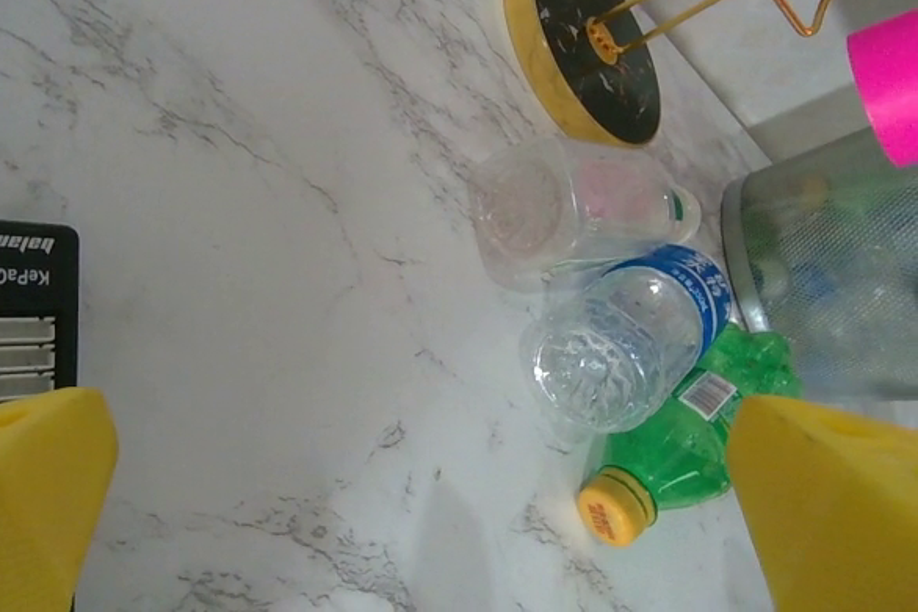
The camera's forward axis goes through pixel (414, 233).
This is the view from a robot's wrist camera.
(1) Determine the 3D coordinates of the blue label in the camera frame, defined as x right, y down, z forward, and express them in inches.
Solution: (5.7, 0.9, 12.2)
